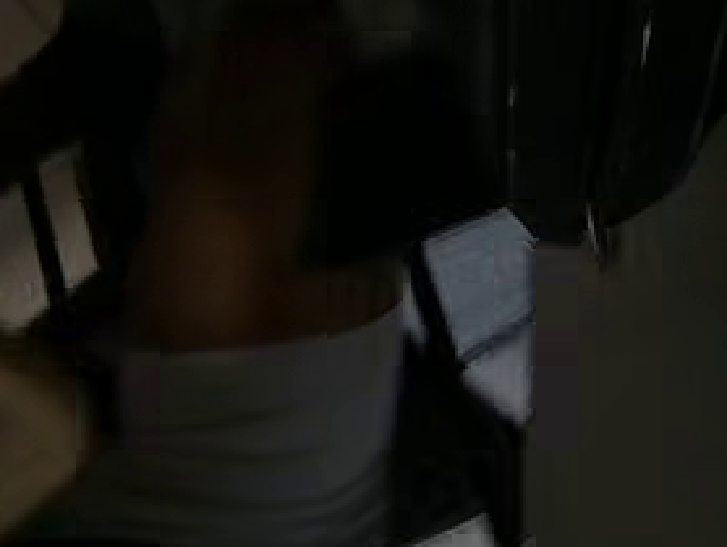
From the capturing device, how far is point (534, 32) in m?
0.074

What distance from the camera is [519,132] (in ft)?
0.267

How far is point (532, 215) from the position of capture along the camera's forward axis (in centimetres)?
9.2

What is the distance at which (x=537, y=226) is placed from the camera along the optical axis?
0.309 ft

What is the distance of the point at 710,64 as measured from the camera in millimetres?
74

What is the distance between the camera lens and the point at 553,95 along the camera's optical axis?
78mm

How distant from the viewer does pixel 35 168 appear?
914 millimetres

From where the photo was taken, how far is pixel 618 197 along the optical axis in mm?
88

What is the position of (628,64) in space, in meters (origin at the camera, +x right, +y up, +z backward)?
(0.019, 0.015, -0.075)

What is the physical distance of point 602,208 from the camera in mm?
90
